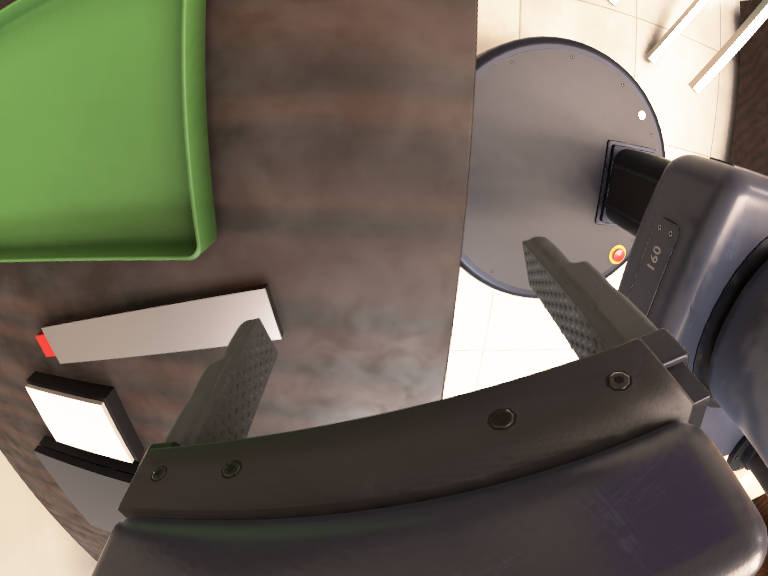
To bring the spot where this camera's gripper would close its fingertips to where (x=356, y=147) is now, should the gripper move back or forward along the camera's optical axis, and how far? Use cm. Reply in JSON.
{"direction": "forward", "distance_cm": 6.0}

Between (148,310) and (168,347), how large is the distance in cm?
3.4

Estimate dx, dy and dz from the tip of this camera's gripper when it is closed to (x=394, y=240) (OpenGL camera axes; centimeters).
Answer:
(0.3, 3.5, -8.6)

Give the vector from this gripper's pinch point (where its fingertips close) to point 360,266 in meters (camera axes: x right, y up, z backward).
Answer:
(-0.018, 0.019, -0.094)

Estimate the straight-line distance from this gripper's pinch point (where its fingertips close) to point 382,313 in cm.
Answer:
11.0

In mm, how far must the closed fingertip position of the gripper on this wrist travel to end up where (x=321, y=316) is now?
121

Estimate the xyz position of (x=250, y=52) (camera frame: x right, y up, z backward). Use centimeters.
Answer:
(-7.8, 13.7, -18.9)

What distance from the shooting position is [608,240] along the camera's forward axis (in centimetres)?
78.3

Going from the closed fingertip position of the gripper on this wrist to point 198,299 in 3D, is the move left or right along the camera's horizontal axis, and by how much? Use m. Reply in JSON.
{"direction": "left", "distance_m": 0.132}

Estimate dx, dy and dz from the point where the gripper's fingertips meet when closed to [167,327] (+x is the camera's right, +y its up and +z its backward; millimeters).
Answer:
(-165, -24, -104)

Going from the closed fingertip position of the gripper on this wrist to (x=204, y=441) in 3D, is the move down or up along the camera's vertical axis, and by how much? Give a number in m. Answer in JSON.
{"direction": "down", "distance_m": 0.040}

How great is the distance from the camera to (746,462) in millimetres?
257

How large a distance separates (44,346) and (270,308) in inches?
9.95

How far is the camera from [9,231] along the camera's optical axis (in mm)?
231

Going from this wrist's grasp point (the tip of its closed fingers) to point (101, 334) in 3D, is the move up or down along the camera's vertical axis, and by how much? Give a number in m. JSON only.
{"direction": "down", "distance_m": 0.033}

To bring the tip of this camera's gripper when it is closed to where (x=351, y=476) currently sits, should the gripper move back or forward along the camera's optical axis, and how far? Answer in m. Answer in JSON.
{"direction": "back", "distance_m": 0.099}

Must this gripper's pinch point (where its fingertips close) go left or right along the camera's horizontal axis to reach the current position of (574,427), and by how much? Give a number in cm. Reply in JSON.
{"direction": "right", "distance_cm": 2.5}

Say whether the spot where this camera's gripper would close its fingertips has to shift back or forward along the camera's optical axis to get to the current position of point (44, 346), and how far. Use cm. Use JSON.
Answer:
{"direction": "forward", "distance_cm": 11.5}

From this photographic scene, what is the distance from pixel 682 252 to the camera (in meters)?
0.196

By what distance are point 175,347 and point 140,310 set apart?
0.039m
